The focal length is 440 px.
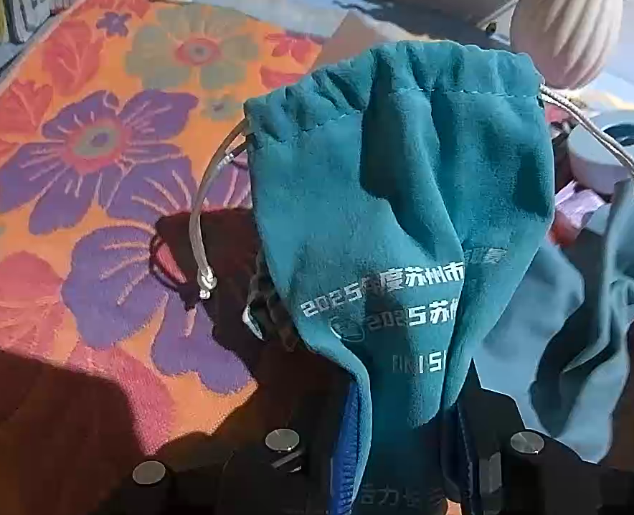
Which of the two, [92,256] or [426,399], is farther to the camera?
[92,256]

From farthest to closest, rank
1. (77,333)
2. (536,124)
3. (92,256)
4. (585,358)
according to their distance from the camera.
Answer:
(92,256), (77,333), (585,358), (536,124)

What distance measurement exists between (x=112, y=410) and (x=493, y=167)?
0.135 metres

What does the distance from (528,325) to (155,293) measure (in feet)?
0.440

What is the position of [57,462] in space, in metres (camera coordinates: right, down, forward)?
(-0.088, 0.065, 0.114)

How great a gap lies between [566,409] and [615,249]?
6.4 centimetres

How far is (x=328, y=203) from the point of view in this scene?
0.104 meters

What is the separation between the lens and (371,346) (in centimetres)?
10.1

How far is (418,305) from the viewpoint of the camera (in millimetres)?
95

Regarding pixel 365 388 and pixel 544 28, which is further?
pixel 544 28

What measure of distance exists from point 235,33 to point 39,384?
0.256m

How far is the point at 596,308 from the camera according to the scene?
0.129 m

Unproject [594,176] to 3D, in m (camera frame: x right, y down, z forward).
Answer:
(0.144, -0.043, 0.195)

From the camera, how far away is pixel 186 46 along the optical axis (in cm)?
26.5

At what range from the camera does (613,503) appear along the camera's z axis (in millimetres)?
56

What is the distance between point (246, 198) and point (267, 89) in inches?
3.59

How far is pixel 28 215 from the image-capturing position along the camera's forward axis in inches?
6.75

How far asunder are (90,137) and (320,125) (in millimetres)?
164

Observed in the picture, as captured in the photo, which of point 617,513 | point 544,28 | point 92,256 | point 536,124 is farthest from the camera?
point 544,28

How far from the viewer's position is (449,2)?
0.395 metres

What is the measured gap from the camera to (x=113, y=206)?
181 mm

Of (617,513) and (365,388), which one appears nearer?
(617,513)

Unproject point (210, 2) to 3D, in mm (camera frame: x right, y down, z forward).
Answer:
(-93, -196, 299)
